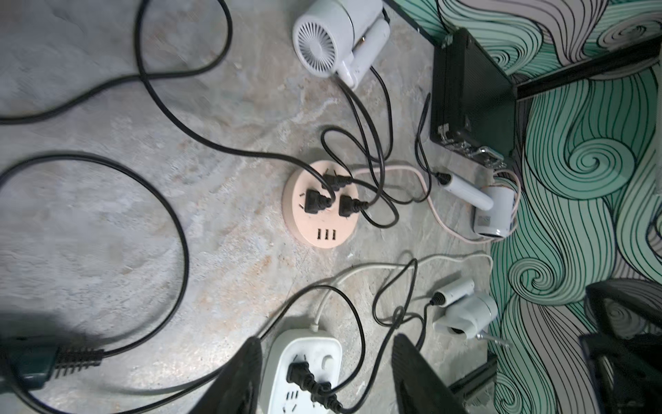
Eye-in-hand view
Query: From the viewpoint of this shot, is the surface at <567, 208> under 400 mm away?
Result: nope
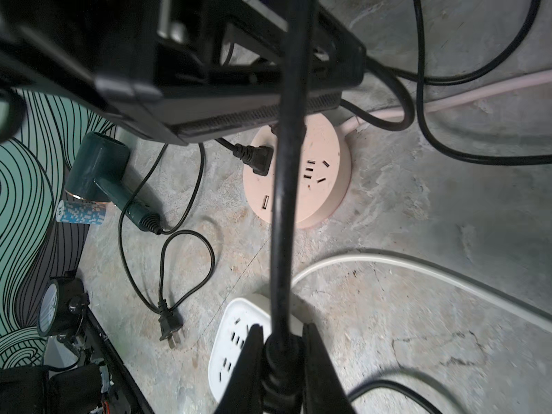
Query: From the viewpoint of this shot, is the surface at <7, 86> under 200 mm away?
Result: yep
